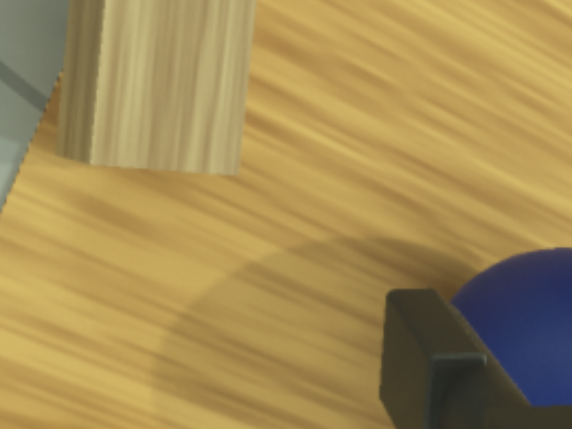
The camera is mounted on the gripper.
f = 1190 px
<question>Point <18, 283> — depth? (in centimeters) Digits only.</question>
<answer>23.4</answer>
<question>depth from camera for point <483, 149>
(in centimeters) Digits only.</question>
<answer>28.1</answer>
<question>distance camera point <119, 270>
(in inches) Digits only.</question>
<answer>9.6</answer>
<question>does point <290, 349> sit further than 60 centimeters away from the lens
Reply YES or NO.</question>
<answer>NO</answer>
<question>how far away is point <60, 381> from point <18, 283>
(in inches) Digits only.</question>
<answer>0.9</answer>
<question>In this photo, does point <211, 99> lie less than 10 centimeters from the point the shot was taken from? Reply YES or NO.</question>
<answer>NO</answer>
